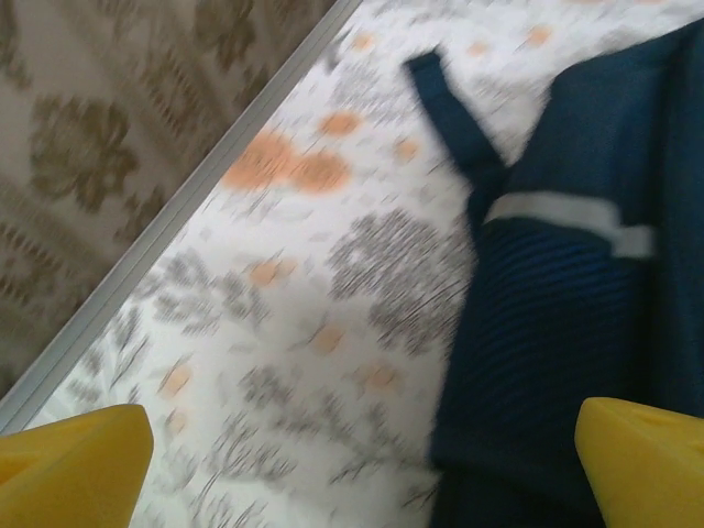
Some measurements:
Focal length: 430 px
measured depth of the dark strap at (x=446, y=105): 25.4 cm
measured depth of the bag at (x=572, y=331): 11.7 cm
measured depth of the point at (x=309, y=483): 16.2 cm
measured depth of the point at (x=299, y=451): 16.8 cm
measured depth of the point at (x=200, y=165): 32.3 cm
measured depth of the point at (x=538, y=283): 12.5 cm
